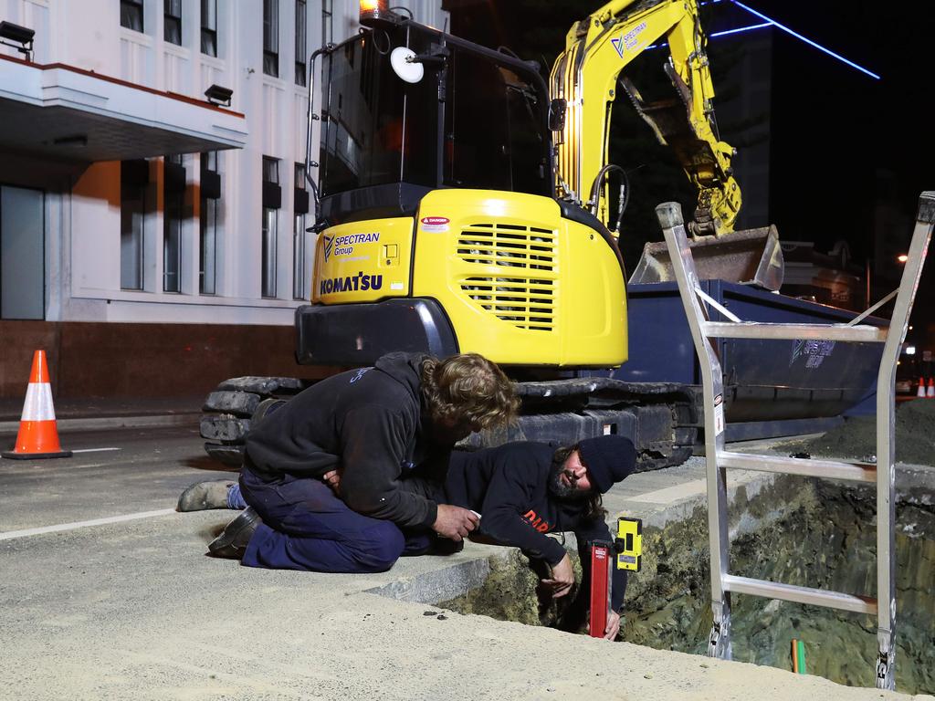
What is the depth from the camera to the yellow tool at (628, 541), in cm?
426.6
